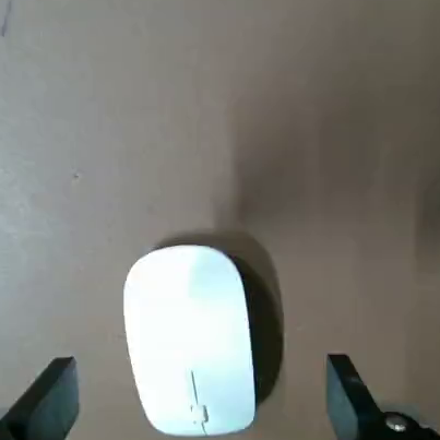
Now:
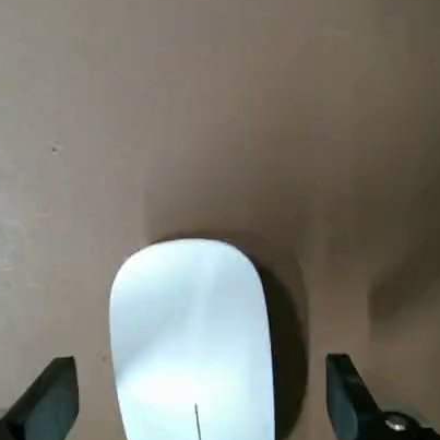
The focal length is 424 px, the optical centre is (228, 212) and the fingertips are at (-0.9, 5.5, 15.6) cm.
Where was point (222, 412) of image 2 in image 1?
[213, 379]
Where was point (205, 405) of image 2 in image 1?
[200, 373]
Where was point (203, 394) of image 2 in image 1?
[197, 365]
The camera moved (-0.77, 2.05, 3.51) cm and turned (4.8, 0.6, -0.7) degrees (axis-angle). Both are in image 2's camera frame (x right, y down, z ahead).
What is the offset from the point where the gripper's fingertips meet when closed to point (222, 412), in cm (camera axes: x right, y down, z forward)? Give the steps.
Same point in image 1: (213, 379)
Lens distortion: small
With the camera's turn undone = (213, 379) rotated by (-4.8, -0.6, 0.7) degrees = (206, 421)
Disparity in x = 206 - 222 = -16 px
Pixels from centre = 206 - 228 = -22 px
Depth = (focal length * move right - pixels from centre * move ahead) / disparity = (424 * (-0.77) - (-22) * 3.51) / (-16) = (-326.48 - (-77.22)) / (-16) = -249.26 / (-16) = 15.6 cm
Right of the camera = (x - centre x) * depth / focal length = (222 - 228) * 15.6 / 424 = -0.2 cm
Down from the camera = (y - centre y) * depth / focal length = (412 - 212) * 15.6 / 424 = 7.4 cm
From the fingertips = (right, down, depth) - fingertips = (-0.2, 7.4, 15.6) - (-0.9, 5.5, 15.6) = (0.7, 1.9, 0.0) cm
Would closing now pinch that exact spot? no
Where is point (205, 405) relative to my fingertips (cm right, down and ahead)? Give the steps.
Same point in image 1: (200, 373)
Lens distortion: small
With the camera's turn undone = (200, 373) rotated by (-4.8, -0.6, 0.7) degrees = (192, 415)
Disparity in x = 192 - 205 = -13 px
Pixels from centre = 192 - 228 = -36 px
Depth = (focal length * move right - pixels from centre * move ahead) / disparity = (424 * (-0.77) - (-36) * 3.51) / (-13) = (-326.48 - (-126.36)) / (-13) = -200.12 / (-13) = 15.4 cm
Right of the camera = (x - centre x) * depth / focal length = (205 - 228) * 15.4 / 424 = -0.8 cm
Down from the camera = (y - centre y) * depth / focal length = (405 - 212) * 15.4 / 424 = 7.0 cm
From the fingertips = (right, down, depth) - fingertips = (-0.8, 7.0, 15.4) - (-0.9, 5.5, 15.6) = (0.1, 1.5, -0.2) cm
Would closing now pinch that exact spot? maybe
